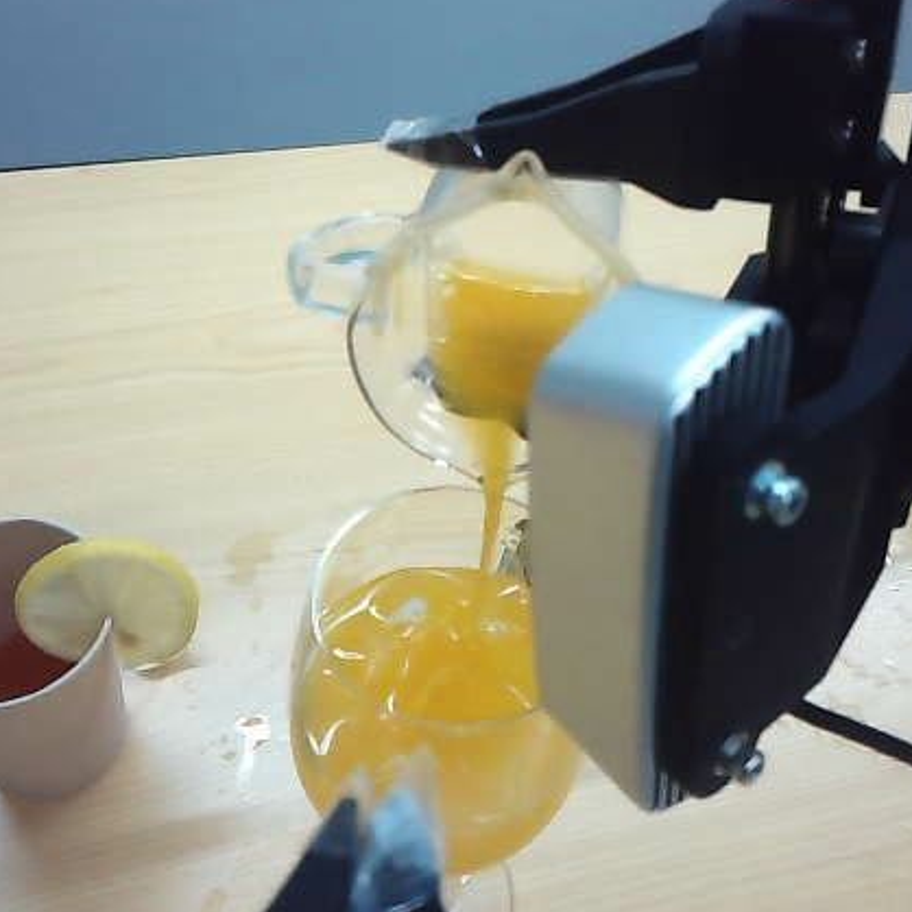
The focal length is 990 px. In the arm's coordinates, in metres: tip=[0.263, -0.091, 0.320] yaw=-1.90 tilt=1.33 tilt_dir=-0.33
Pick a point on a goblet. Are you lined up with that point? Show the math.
Goblet: pixel (435, 670)
Spot straight below the gripper: below the picture
Error right in the picture ≈ 0.004 m
Error up in the picture ≈ 0.096 m
Picture right, in the arm's axes = (cos(yaw), sin(yaw)) = (cos(-1.90), sin(-1.90)) = (-0.323, -0.946)
Picture up, in the arm's axes = (-sin(yaw), cos(yaw)) = (0.946, -0.323)
Move = error right × picture right + error up × picture up = 0.004 × (-0.323, -0.946) + 0.096 × (0.946, -0.323) = (0.090, -0.035) m
New position = tip + move = (0.263, -0.091) + (0.090, -0.035) = (0.353, -0.126) m
Distance to move = √(0.090² + (-0.035)²) = 0.097 m
Lined up (within 0.02 m)? 0.097 ≥ 0.02, so no
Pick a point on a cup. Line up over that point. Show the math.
Cup: pixel (476, 321)
Spot straight below the gripper: below the picture
Error right in the picture ≈ 0.011 m
Error up in the picture ≈ 0.119 m
Picture right, in the arm's axes = (cos(yaw), sin(yaw)) = (cos(-1.90), sin(-1.90)) = (-0.323, -0.946)
Picture up, in the arm's axes = (-sin(yaw), cos(yaw)) = (0.946, -0.323)
Move = error right × picture right + error up × picture up = 0.011 × (-0.323, -0.946) + 0.119 × (0.946, -0.323) = (0.109, -0.049) m
New position = tip + move = (0.263, -0.091) + (0.109, -0.049) = (0.372, -0.140) m
Distance to move = √(0.109² + (-0.049)²) = 0.120 m
Already lined up (within 0.02 m)? 0.120 ≥ 0.02, so no
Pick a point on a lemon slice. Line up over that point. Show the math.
Lemon slice: pixel (108, 596)
Spot straight below the gripper: below the picture
Error right in the picture ≈ -0.106 m
Error up in the picture ≈ 0.162 m
Picture right, in the arm's axes = (cos(yaw), sin(yaw)) = (cos(-1.90), sin(-1.90)) = (-0.323, -0.946)
Picture up, in the arm's axes = (-sin(yaw), cos(yaw)) = (0.946, -0.323)
Move = error right × picture right + error up × picture up = -0.106 × (-0.323, -0.946) + 0.162 × (0.946, -0.323) = (0.187, 0.048) m
New position = tip + move = (0.263, -0.091) + (0.187, 0.048) = (0.450, -0.043) m
Distance to move = √(0.187² + 0.048²) = 0.193 m
Already lined up (within 0.02 m)? 0.193 ≥ 0.02, so no
